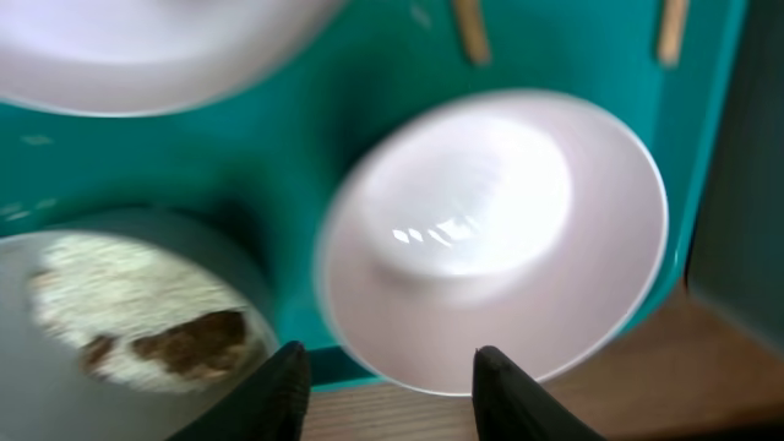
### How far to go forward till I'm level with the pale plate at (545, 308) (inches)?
2.5 inches.

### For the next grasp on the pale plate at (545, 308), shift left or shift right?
Right.

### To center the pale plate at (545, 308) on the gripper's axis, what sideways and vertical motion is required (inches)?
2.6 inches right, 1.3 inches down.

